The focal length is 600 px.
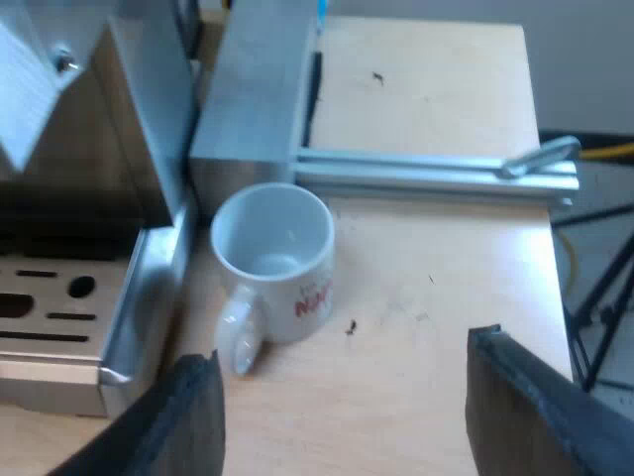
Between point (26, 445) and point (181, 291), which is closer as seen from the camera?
point (26, 445)

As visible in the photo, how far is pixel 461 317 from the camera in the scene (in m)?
0.47

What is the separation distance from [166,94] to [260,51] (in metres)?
0.13

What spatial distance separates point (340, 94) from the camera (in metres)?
0.61

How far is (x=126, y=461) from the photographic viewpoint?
0.256 feet

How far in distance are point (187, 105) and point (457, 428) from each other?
1.031 feet

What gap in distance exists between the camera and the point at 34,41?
0.26 metres

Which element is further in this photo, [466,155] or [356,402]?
[466,155]

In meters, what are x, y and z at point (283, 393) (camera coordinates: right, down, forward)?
(-0.030, 0.103, 0.433)

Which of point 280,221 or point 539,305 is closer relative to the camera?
point 280,221

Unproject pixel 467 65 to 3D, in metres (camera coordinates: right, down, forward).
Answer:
(0.147, -0.191, 0.633)

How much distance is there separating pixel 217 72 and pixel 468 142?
9.35 inches

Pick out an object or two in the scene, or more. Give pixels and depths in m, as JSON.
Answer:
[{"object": "mug", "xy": [277, 258], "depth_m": 0.460}]

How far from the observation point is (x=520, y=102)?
1.979ft

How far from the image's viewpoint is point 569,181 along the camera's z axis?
0.51 meters

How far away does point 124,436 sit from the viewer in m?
0.09

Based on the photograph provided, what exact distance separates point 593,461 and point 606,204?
160.7 cm

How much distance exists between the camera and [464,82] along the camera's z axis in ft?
2.03
